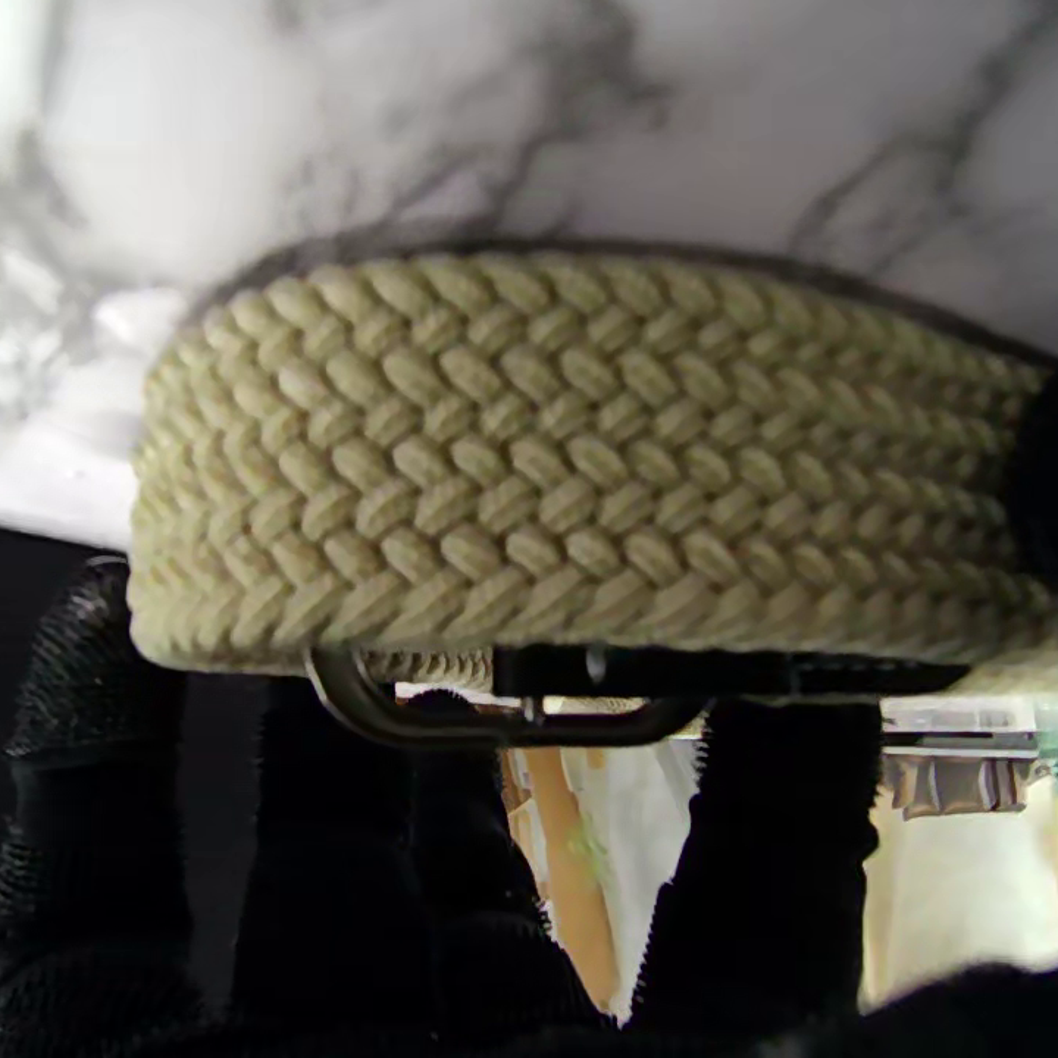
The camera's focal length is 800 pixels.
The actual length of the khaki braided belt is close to 8.2 centimeters.
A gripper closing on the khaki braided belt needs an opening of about 3.1 centimeters.
